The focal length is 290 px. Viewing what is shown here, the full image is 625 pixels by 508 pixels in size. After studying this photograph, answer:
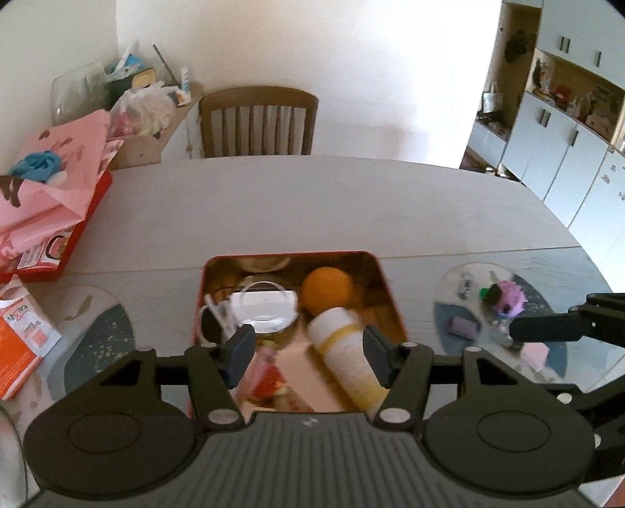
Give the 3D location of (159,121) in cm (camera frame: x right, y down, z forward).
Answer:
(-37.5, -34.7, 60.1)

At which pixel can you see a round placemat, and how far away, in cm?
(545, 309), 35.2 cm

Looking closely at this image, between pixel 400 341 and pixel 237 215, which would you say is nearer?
pixel 400 341

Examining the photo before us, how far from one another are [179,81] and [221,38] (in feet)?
0.773

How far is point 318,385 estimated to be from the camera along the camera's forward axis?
0.266 m

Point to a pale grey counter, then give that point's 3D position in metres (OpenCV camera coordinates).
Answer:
[274, 203], at (-0.058, -0.092, 0.469)

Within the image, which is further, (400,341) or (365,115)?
(365,115)

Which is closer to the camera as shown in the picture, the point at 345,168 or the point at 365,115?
the point at 345,168

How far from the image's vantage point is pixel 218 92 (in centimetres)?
91.9

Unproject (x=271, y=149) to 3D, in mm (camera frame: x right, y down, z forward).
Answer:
(-160, -460, 1146)

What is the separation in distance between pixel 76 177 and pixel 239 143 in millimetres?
890

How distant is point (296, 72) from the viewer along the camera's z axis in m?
0.982

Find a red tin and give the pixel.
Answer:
(393, 297)

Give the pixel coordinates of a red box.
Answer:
(74, 235)

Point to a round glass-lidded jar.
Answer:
(264, 309)

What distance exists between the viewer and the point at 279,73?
97.6cm

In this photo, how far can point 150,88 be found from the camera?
556 millimetres

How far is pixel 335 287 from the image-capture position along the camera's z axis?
28.1cm

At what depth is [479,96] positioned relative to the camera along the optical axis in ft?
3.641

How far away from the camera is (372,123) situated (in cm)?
118.6

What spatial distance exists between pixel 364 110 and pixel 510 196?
778 millimetres

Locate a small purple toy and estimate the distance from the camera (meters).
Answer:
(506,299), 0.312 meters

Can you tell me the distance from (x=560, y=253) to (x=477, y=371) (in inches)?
24.83
